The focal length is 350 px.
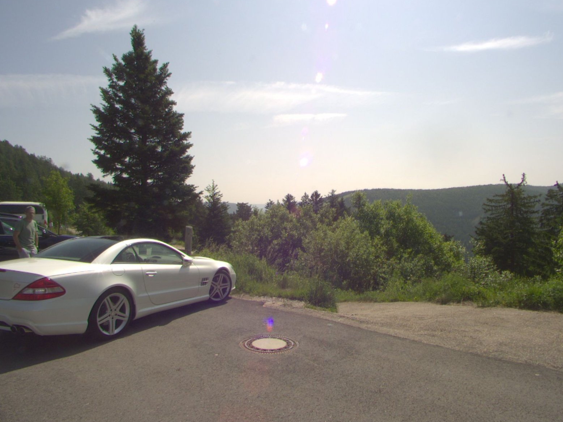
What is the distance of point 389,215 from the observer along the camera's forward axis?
708 inches

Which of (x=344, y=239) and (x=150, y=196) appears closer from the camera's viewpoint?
(x=344, y=239)

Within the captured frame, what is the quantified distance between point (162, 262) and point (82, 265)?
192 cm

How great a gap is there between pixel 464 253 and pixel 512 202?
137ft

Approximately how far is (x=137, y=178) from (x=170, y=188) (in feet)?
5.60

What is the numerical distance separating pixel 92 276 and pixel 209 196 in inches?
1063

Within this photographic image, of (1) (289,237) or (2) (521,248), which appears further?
(2) (521,248)

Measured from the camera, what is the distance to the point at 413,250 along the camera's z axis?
1677 centimetres

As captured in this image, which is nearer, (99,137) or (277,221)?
(99,137)

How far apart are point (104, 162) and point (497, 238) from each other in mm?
49412

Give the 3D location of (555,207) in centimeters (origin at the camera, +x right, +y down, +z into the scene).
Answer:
(3830, -50, 4947)

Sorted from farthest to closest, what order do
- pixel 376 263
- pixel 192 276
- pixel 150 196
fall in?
pixel 150 196 → pixel 376 263 → pixel 192 276

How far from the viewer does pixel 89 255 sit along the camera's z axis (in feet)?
15.7

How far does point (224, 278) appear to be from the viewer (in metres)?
7.13

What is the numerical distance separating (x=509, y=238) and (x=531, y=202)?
27.8 ft

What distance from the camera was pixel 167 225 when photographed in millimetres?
18329

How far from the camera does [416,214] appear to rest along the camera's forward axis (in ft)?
55.7

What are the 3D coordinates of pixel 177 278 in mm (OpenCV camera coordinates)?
(-1706, 1067, 5821)

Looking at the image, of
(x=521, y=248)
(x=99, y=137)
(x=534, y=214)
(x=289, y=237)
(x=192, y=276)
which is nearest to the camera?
(x=192, y=276)

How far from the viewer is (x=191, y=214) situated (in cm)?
1967

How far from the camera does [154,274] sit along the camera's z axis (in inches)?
212

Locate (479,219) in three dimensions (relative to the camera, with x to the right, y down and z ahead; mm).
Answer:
(30740, 1341, 54808)

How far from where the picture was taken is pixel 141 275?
16.9 ft
